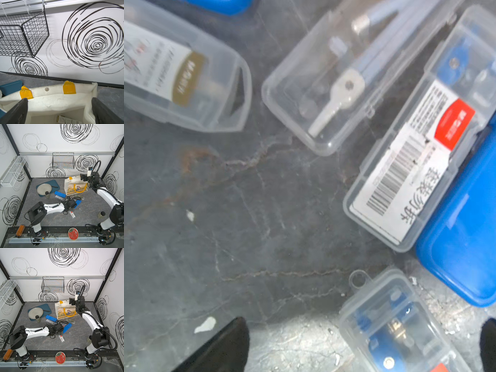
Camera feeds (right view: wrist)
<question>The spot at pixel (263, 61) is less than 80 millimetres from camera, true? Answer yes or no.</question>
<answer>no</answer>
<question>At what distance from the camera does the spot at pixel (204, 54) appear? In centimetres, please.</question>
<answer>12.8 centimetres</answer>
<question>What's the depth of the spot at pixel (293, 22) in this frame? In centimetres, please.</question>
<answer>14.1 centimetres</answer>
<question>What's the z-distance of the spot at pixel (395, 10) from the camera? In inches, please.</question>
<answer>4.9 inches</answer>
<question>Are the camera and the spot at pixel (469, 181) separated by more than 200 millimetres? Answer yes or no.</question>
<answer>no</answer>
